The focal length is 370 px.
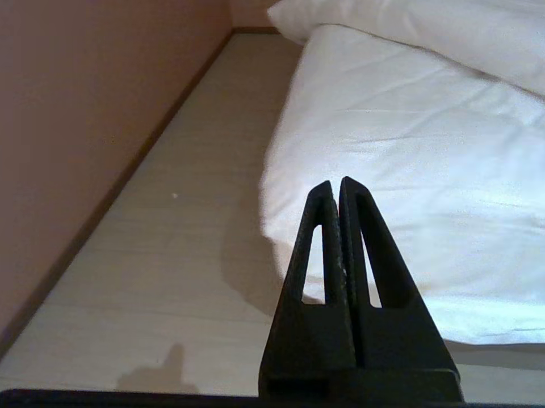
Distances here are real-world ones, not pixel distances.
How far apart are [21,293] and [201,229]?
1.577ft

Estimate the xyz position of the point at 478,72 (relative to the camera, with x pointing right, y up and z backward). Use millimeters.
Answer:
(362, 231, -625)

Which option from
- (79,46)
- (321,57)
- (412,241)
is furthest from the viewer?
(79,46)

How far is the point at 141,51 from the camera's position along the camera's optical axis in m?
1.456

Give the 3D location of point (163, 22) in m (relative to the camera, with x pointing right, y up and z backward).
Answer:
(-0.449, 0.758, -1.601)

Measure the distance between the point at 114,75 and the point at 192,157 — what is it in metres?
0.377

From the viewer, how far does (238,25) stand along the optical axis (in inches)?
96.32

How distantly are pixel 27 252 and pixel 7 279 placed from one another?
0.080 meters

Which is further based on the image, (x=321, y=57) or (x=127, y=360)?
(x=127, y=360)

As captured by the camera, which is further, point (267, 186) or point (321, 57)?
point (321, 57)

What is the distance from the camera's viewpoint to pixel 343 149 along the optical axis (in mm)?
520

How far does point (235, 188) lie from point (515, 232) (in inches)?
38.04

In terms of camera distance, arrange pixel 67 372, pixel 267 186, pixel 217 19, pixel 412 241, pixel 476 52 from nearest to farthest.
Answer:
pixel 412 241 < pixel 267 186 < pixel 476 52 < pixel 67 372 < pixel 217 19

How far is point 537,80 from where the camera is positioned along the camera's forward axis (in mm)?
531

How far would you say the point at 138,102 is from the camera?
4.780 feet

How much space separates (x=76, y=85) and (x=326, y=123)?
2.983ft

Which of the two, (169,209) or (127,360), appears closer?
(127,360)

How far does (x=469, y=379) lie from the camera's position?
0.778 meters

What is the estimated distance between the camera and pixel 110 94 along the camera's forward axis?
4.264 feet

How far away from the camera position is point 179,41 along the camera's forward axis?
5.720 feet

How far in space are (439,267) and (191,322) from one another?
0.658 m

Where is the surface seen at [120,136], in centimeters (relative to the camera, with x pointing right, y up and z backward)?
(-53.0, 23.7, -135.9)

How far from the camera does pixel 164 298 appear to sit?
1.019 meters
